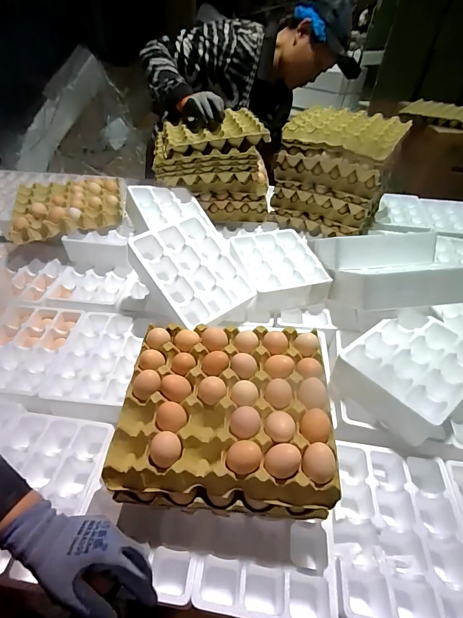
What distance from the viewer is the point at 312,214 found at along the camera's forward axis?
1.032m

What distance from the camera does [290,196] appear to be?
1.043 metres

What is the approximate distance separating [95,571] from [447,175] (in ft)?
6.633

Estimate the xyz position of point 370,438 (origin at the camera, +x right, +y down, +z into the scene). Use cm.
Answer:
(23.5, 22.3, 55.1)

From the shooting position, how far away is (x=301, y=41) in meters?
1.136

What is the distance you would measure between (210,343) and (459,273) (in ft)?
1.654

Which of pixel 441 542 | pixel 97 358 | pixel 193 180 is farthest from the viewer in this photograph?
pixel 193 180

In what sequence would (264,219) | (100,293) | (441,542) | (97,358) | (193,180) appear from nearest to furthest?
(441,542)
(97,358)
(100,293)
(193,180)
(264,219)

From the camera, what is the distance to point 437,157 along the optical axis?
163.8 cm

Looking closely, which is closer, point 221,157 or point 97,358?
point 97,358

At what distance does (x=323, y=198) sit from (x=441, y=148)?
3.298 feet

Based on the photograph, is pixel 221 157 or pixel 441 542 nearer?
pixel 441 542

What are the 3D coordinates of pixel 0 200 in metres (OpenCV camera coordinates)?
(-0.917, -0.422, 1.322)

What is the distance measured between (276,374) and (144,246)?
430mm

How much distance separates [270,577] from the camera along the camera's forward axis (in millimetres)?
450

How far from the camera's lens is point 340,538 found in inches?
19.12

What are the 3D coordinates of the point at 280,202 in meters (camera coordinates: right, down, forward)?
(0.148, -0.325, 1.071)

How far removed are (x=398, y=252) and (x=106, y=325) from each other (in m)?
0.684

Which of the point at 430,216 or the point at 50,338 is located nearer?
the point at 50,338

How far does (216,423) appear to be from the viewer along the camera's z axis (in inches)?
18.90

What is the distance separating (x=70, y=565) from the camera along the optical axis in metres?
0.324

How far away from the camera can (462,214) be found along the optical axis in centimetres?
121.2

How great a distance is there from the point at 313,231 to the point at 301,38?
0.612m
